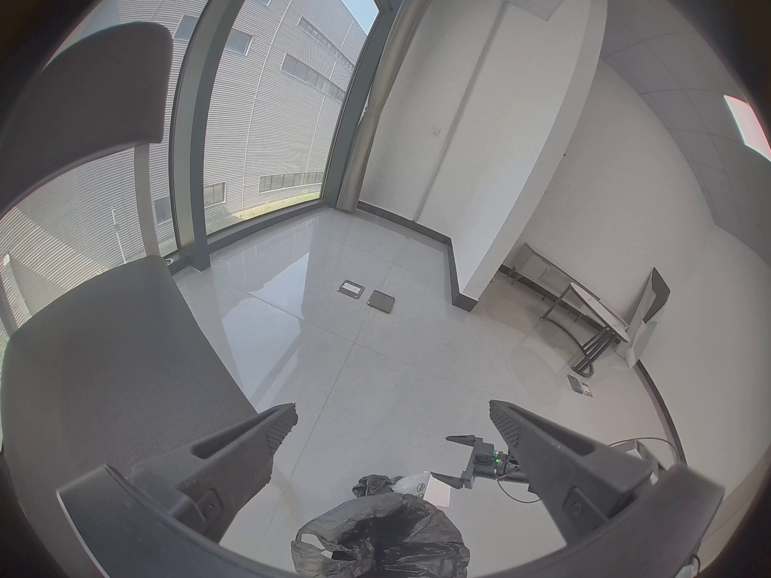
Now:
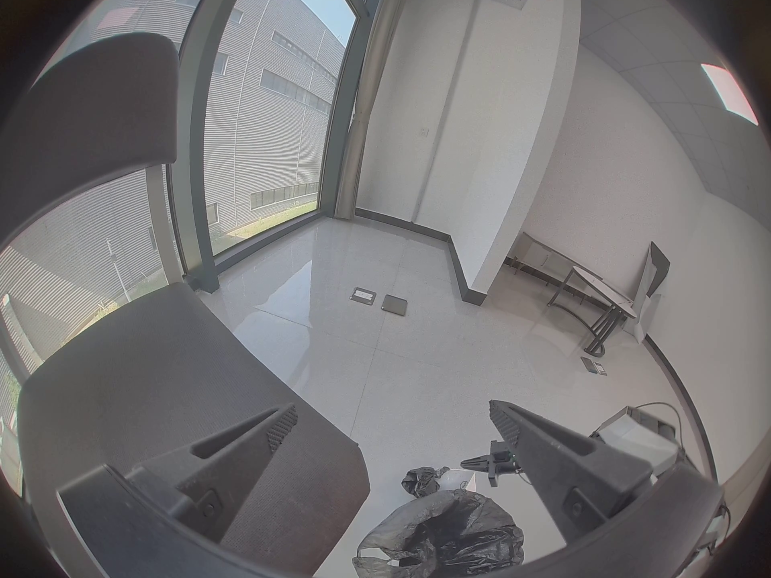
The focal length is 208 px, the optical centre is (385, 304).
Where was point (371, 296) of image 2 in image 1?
[359, 290]
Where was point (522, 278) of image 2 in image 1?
[519, 290]
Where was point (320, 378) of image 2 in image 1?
[294, 366]
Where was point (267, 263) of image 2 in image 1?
[261, 247]
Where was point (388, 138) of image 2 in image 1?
[399, 135]
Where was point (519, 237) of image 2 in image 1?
[519, 247]
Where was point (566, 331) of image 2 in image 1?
[557, 347]
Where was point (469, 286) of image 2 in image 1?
[460, 291]
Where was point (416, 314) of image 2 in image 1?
[402, 313]
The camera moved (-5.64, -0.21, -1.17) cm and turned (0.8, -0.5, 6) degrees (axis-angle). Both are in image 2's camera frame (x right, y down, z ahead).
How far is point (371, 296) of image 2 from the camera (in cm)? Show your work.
Same point in image 1: (359, 290)
Lens distortion: small
Corrected for the turn = (359, 290) rotated by (-0.8, 0.5, -6) degrees = (360, 296)
Parallax in x = 360 - 371 = -11 px
Pixels from centre = 360 - 385 = -25 px
Depth = (focal length * move right - pixels from centre * move ahead) / parallax = (208 * (-5.64) - (-25) * (-1.17)) / (-11) = (-1173.12 - 29.25) / (-11) = -1202.37 / (-11) = 109.3 cm
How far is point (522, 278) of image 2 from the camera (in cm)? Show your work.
Same point in image 1: (519, 290)
Lens distortion: too large to triangulate
Depth by eye: about 200.9 cm
